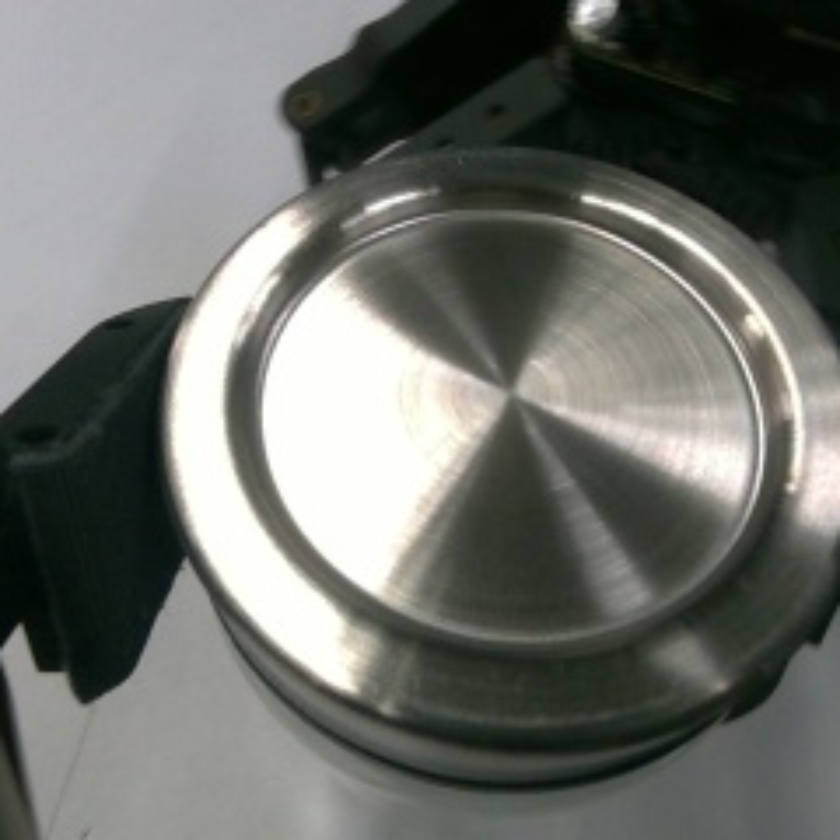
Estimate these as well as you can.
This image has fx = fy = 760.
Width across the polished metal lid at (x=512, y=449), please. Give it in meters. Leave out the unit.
0.072
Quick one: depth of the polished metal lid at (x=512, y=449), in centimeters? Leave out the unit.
8.0
